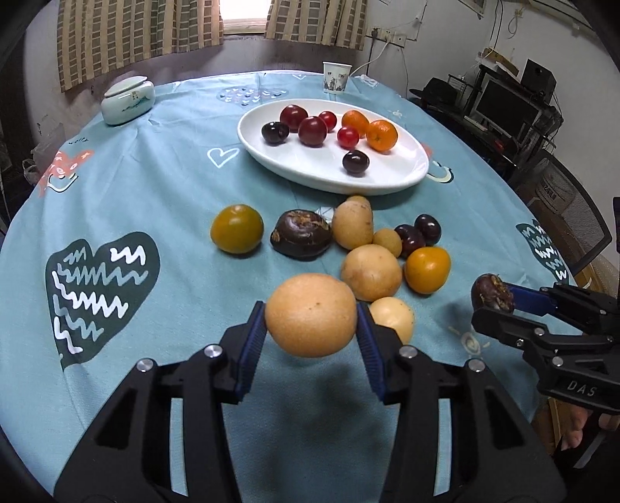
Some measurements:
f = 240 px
Measure the pale tan round fruit seen at x=310, y=313 to the monitor seen at x=489, y=107, straight line. 1.690 m.
How wide is the pale tan round fruit seen at x=310, y=313 from the gripper's point of view? 0.043 m.
Report the depth value at the white oval plate. 0.291 m.
Tell me the distance from the camera to the pale tan round fruit seen at x=310, y=313. 0.099 m.
